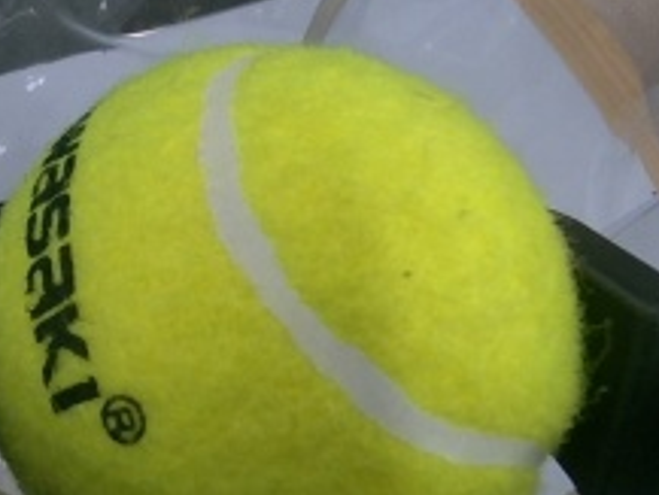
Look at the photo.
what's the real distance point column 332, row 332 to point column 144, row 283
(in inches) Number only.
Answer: 0.7
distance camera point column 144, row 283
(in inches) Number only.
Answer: 2.4
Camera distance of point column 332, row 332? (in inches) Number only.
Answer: 2.4
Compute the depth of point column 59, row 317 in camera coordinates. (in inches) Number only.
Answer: 2.5
